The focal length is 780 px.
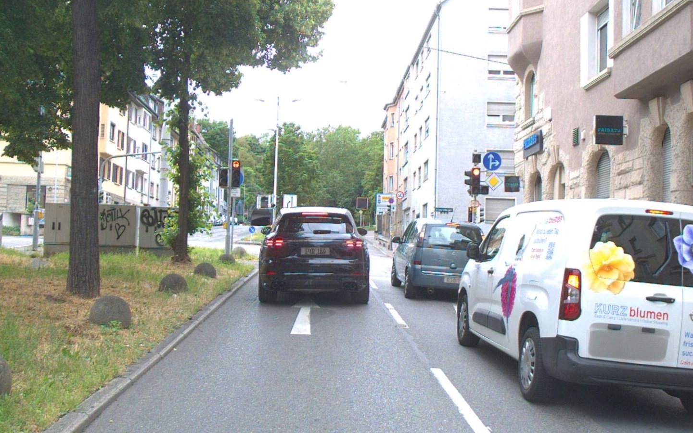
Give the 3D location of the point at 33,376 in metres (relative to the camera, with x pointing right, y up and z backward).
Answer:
(-2.59, -1.27, -6.41)

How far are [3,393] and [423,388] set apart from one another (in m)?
3.59

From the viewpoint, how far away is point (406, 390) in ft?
23.4

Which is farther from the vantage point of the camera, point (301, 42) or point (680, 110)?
point (301, 42)

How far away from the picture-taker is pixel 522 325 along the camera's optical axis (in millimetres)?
7508

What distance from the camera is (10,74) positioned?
36.4 ft

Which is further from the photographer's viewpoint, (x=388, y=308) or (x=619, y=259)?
(x=388, y=308)

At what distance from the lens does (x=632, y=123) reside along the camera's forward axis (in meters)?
17.2

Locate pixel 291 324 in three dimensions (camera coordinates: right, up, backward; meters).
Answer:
(-0.79, -1.47, -11.08)

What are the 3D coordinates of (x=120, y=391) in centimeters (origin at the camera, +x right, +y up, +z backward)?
(-190, -140, -651)

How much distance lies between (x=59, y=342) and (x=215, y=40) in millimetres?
6834

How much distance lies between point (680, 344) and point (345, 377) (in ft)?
9.76

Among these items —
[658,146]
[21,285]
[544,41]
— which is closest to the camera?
[21,285]

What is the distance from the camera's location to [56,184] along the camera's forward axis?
54.6 metres

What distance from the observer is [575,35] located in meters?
21.3

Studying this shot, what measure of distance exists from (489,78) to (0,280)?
37.9m

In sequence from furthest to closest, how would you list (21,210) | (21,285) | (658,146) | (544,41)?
(21,210) → (544,41) → (658,146) → (21,285)

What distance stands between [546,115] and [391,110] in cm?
5135

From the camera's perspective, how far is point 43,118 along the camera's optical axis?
1751cm

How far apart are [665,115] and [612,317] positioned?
34.5ft

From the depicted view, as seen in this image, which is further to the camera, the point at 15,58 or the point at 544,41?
the point at 544,41

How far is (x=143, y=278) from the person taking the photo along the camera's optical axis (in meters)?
14.2

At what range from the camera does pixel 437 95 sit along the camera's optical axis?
4635 centimetres
